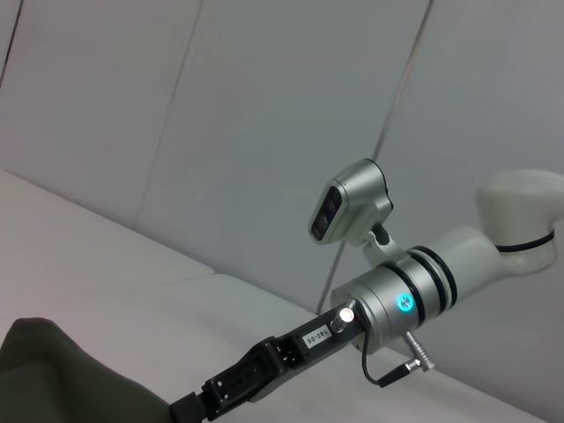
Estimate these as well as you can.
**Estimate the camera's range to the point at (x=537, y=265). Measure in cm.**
about 48.5cm

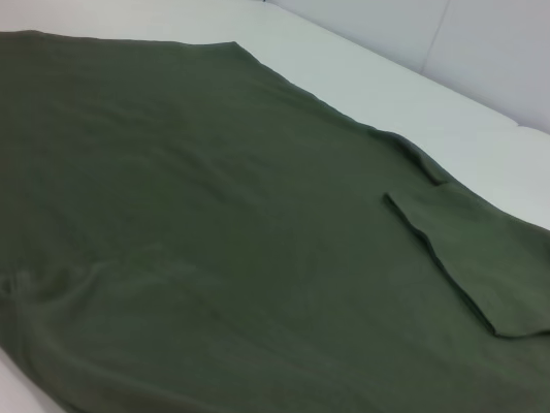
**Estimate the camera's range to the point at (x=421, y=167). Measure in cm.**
about 62.6cm

